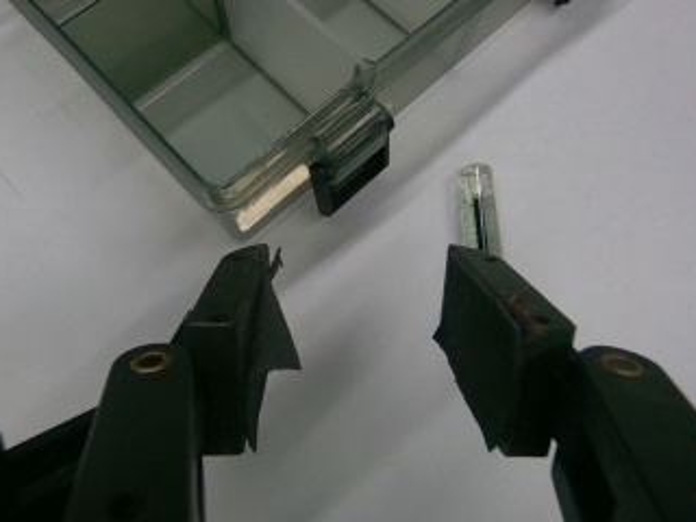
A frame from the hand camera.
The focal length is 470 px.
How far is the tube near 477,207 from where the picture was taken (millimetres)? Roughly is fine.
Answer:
around 146mm
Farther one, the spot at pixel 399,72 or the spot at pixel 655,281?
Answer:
the spot at pixel 655,281
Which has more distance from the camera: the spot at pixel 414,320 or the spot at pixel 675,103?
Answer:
the spot at pixel 675,103
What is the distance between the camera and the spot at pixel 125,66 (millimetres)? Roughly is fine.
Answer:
around 139mm
